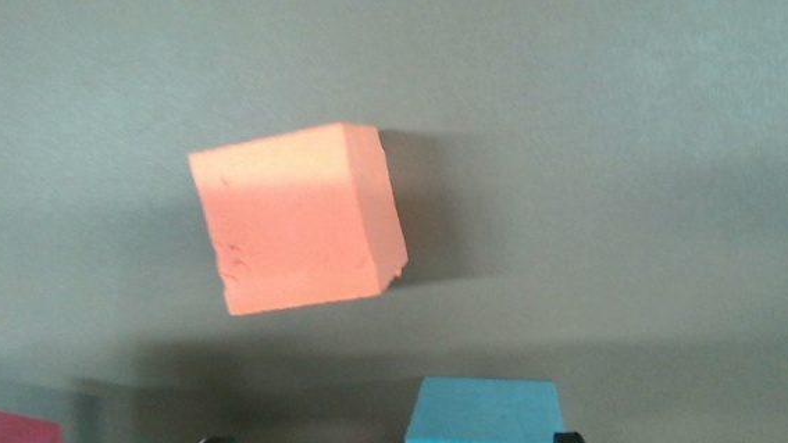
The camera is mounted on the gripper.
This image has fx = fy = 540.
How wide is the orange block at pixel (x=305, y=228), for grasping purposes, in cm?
7 centimeters

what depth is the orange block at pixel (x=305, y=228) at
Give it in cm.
19 centimeters

